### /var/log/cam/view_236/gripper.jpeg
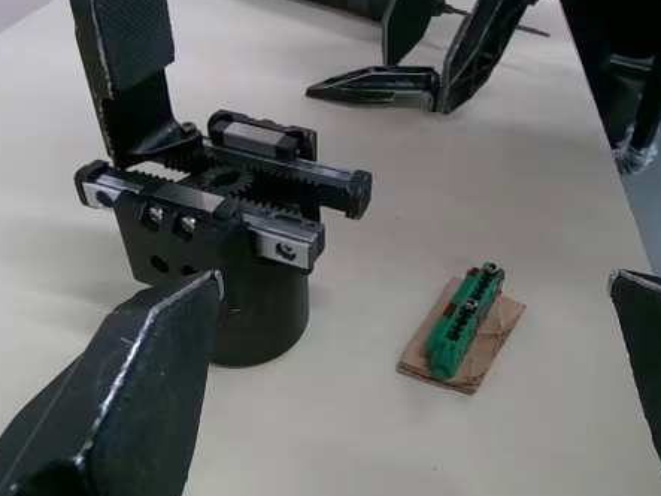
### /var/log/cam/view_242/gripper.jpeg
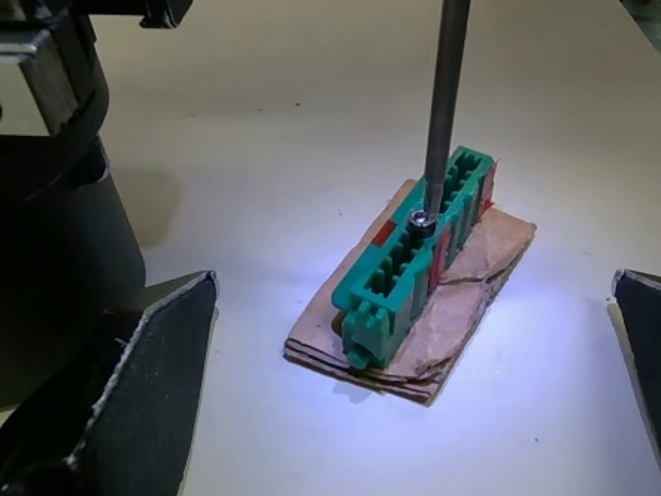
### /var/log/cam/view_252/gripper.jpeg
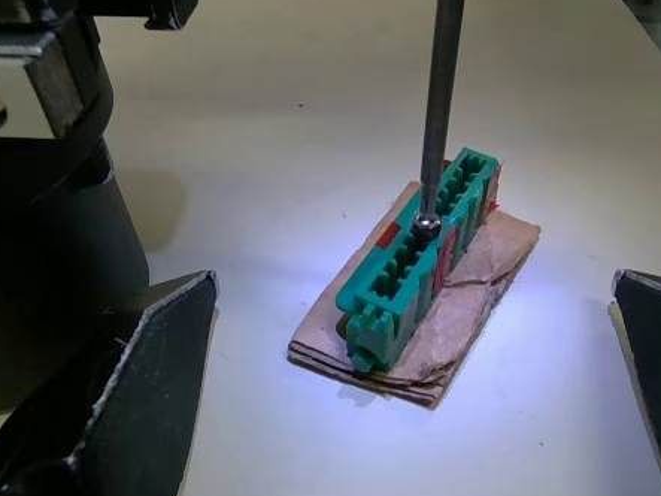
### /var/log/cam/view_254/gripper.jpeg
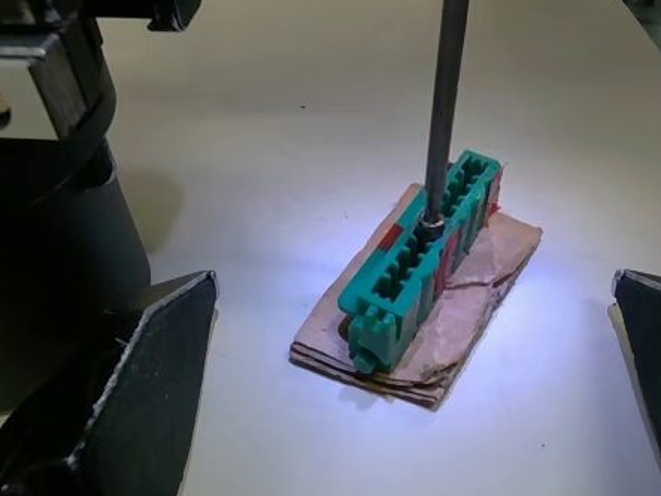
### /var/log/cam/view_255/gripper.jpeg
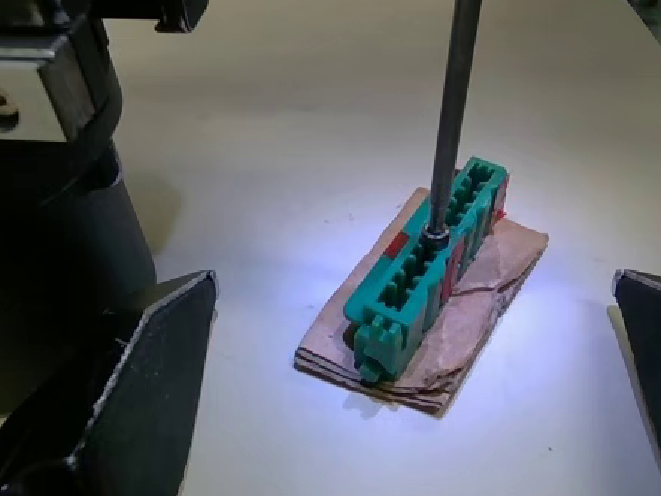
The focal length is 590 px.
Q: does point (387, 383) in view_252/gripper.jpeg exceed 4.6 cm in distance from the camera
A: Yes.
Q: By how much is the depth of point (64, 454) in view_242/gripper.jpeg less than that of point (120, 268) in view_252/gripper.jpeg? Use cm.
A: 4.2 cm.
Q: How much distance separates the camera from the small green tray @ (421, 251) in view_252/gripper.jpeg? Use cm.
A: 9.9 cm.
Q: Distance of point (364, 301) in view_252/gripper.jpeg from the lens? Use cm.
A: 8.8 cm.
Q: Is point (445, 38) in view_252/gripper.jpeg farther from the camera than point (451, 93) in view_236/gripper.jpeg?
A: No.
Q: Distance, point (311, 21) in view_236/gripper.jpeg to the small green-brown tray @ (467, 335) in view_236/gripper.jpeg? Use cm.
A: 30.9 cm.
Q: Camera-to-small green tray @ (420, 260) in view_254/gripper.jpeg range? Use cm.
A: 9.8 cm.
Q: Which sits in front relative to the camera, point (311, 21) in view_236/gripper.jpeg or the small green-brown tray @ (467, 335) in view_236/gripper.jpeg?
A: The small green-brown tray @ (467, 335) in view_236/gripper.jpeg.
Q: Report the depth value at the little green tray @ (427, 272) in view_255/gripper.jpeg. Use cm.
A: 9.6 cm.
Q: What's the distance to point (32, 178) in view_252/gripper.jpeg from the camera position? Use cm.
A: 7.3 cm.
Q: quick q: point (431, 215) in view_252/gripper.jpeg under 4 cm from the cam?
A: No.
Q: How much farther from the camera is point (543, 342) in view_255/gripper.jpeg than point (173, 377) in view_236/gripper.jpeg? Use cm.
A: 2.2 cm.
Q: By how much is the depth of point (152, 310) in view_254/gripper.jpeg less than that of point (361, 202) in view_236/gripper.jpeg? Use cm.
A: 10.0 cm.
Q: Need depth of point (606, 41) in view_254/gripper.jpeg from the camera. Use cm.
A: 18.1 cm.
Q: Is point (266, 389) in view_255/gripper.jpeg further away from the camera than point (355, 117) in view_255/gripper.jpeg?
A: No.
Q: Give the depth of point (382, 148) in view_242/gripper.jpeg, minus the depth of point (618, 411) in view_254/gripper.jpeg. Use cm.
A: 4.9 cm.
